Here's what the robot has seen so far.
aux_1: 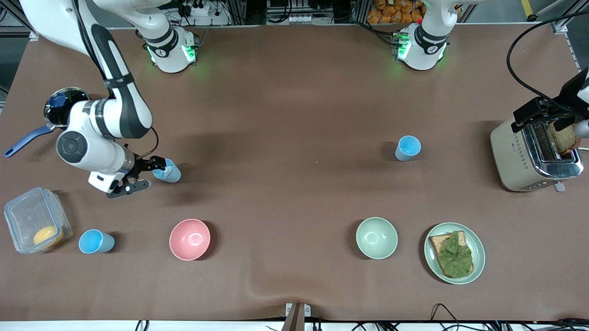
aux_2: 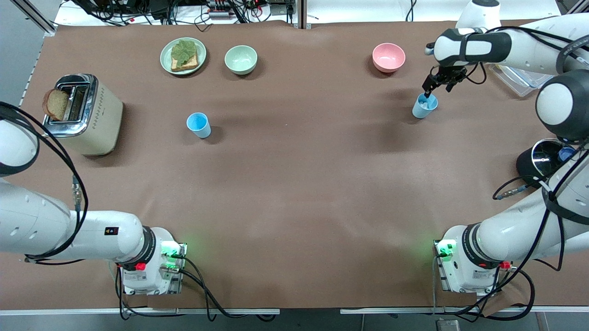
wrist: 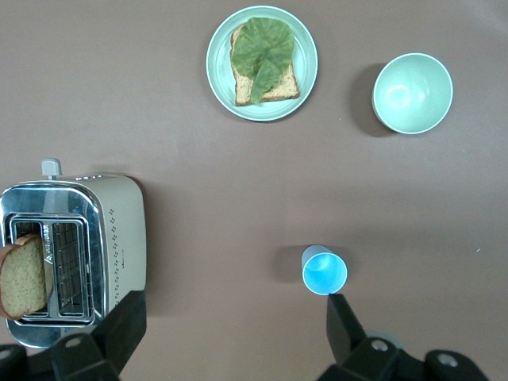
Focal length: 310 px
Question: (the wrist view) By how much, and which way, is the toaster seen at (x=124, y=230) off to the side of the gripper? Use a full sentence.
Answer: The left/right displacement of the toaster seen at (x=124, y=230) relative to the tool tip is 20.5 cm left.

